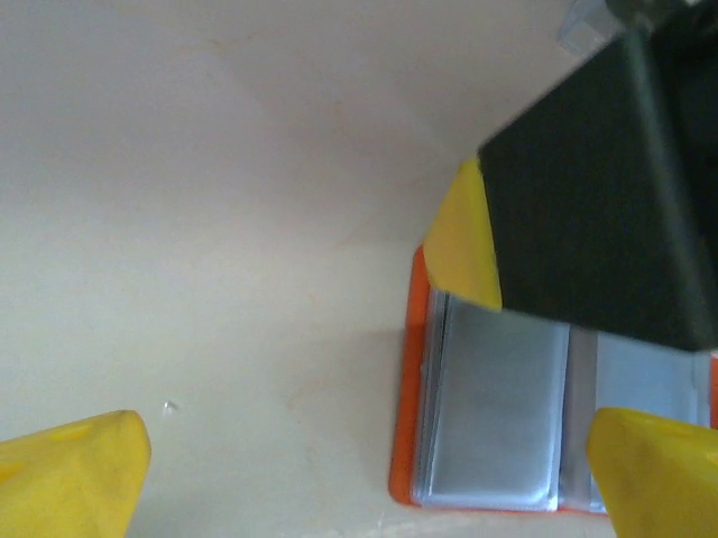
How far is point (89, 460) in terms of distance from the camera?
76 millimetres

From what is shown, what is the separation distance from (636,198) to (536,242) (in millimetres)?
18

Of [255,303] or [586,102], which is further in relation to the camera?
[255,303]

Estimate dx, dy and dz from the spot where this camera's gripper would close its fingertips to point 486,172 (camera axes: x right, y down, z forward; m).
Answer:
(0.025, -0.055, 0.000)

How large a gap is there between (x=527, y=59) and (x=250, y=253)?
160 millimetres

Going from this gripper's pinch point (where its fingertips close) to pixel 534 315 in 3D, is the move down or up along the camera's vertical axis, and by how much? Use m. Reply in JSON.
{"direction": "up", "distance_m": 0.026}

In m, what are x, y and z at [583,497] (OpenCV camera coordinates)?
(0.088, 0.090, 0.171)

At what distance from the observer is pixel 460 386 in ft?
0.555

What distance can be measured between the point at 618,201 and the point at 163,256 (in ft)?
0.447

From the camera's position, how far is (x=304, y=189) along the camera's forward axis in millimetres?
169

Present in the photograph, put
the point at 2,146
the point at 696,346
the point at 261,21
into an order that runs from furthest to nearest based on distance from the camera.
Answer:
the point at 261,21, the point at 2,146, the point at 696,346

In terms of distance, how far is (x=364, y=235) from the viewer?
0.570ft

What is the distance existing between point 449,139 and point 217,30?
0.337ft

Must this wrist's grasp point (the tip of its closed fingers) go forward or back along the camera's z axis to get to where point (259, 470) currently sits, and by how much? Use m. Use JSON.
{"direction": "forward", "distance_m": 0.058}

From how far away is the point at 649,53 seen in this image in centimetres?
7.7

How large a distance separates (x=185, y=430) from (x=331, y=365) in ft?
0.176

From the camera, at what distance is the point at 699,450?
7.0 cm

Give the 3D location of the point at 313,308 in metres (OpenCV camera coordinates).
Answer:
(-0.017, 0.015, 0.164)

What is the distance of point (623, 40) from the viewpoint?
76mm

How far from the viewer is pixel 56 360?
13.9 cm

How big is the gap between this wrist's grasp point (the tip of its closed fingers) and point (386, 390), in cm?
7.6

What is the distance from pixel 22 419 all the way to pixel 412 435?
0.129 metres

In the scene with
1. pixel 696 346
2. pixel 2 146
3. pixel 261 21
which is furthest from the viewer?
pixel 261 21

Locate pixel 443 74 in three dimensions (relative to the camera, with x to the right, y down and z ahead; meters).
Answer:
(0.037, -0.086, 0.195)

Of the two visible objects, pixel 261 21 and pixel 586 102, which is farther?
pixel 261 21

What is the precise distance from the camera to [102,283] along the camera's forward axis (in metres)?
0.146

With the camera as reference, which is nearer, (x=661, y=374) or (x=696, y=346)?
(x=696, y=346)
